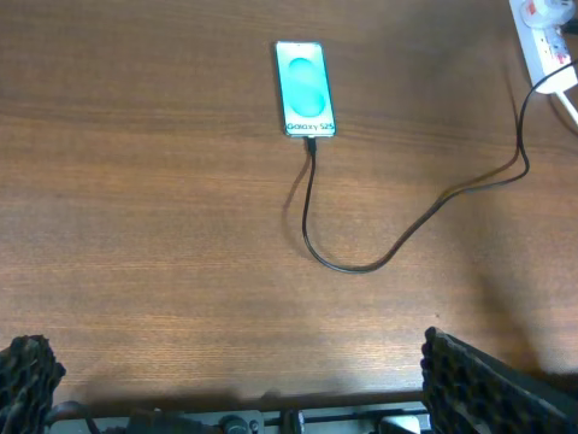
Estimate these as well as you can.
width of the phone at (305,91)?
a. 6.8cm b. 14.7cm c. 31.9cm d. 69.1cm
a
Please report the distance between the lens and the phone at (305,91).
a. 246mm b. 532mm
b
